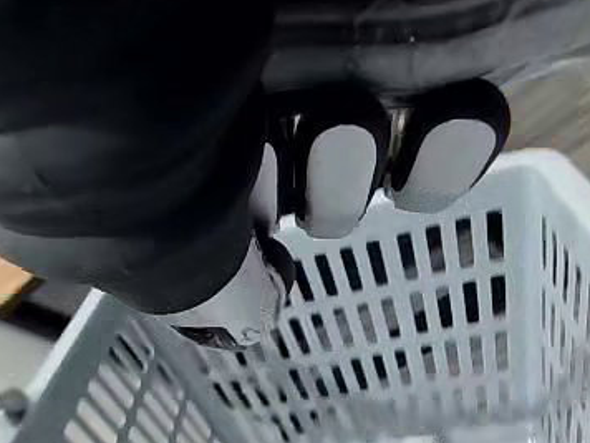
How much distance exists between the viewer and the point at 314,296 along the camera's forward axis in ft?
1.063

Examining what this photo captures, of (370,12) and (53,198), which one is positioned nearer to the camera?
(53,198)

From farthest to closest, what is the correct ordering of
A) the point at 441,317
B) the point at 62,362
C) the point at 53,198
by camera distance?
1. the point at 441,317
2. the point at 62,362
3. the point at 53,198

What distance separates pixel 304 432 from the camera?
36.9cm

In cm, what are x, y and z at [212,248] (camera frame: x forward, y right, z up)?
(7.8, -1.3, -0.4)

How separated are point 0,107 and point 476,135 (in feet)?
0.259

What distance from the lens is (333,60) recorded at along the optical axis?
0.274 feet

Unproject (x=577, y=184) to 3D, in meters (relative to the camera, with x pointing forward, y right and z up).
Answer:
(0.247, 0.128, 0.015)

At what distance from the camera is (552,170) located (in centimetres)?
25.8

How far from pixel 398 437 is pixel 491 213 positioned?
0.621 feet

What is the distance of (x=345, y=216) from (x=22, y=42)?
7.2 centimetres

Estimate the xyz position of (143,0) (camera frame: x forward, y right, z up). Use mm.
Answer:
(50, -15, 21)

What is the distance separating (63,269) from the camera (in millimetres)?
72

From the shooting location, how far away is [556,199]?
24.7 centimetres

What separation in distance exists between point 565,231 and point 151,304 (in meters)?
0.214

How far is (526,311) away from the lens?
30.5cm

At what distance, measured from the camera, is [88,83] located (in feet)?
0.169

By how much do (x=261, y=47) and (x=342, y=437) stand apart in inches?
14.40

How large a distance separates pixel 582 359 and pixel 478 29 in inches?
8.41

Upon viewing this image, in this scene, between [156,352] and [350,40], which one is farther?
[156,352]

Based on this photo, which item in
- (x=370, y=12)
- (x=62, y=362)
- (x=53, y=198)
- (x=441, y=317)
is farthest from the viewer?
(x=441, y=317)

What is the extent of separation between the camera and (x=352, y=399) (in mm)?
364

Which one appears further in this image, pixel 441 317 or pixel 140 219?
pixel 441 317
